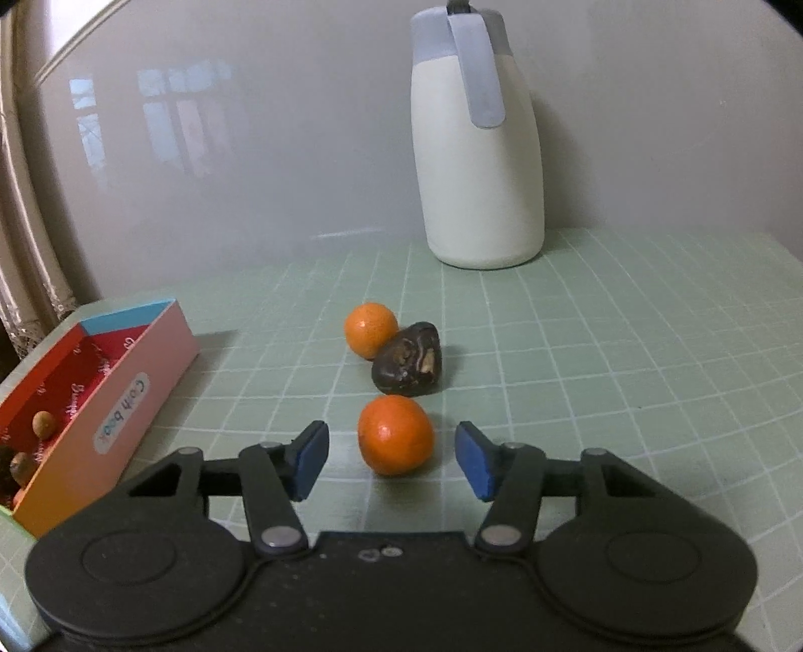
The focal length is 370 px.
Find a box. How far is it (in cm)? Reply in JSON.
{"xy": [91, 401], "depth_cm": 18.2}
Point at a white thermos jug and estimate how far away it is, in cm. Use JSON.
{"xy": [479, 136], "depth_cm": 28.0}
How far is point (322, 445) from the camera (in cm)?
12.5
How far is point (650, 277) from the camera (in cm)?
29.9
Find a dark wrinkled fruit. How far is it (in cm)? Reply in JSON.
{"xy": [407, 359], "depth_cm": 22.2}
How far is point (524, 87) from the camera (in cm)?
27.7
